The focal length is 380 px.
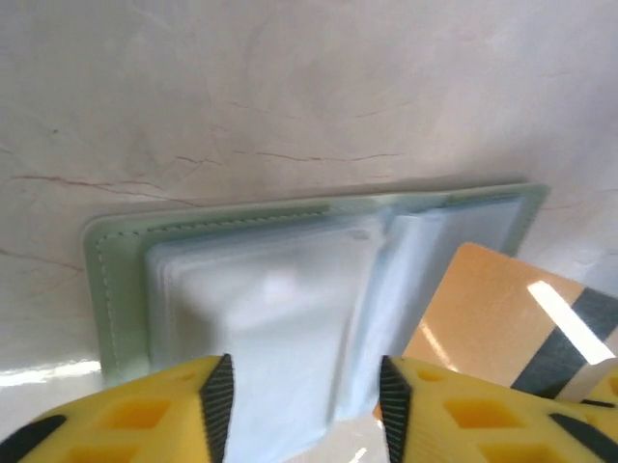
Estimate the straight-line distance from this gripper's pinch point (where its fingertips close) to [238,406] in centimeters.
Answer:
3.4

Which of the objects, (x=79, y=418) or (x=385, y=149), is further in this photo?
(x=385, y=149)

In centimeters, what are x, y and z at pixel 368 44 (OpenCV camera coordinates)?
(1.5, -4.3, 8.6)

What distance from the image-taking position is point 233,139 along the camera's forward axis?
0.08m

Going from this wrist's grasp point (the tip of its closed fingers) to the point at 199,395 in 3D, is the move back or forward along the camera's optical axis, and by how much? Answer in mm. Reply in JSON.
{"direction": "back", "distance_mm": 24}

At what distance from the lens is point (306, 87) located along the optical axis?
84mm

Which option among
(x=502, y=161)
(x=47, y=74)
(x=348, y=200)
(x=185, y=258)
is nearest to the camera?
(x=47, y=74)

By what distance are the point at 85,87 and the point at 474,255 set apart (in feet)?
0.40

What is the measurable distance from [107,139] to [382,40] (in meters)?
0.06

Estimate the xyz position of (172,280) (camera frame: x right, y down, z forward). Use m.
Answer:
(-0.030, 0.011, 0.086)

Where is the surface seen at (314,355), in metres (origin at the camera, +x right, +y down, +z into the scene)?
(0.003, 0.039, 0.120)

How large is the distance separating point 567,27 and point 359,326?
114 millimetres

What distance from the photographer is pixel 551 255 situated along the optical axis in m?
0.20

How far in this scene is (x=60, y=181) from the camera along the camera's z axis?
70 millimetres

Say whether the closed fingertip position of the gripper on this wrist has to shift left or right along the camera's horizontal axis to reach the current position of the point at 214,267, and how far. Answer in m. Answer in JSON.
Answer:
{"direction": "left", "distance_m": 0.022}

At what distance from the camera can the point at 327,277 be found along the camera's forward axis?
10.8 centimetres

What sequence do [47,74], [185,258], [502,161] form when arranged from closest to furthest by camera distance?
1. [47,74]
2. [185,258]
3. [502,161]

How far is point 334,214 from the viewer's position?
106 millimetres

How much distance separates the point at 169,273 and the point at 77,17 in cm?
5.1

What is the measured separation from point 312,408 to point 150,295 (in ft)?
0.25

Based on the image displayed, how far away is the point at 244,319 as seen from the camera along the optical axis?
0.10 meters

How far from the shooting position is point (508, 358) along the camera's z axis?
12.0cm

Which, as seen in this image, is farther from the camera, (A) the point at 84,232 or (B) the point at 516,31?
(B) the point at 516,31

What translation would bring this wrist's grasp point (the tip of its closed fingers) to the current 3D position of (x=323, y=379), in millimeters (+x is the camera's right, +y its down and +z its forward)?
(6, 15, 36)

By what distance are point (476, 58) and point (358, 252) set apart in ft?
0.21

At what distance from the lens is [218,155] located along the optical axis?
0.08 metres

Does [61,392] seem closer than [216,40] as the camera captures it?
No
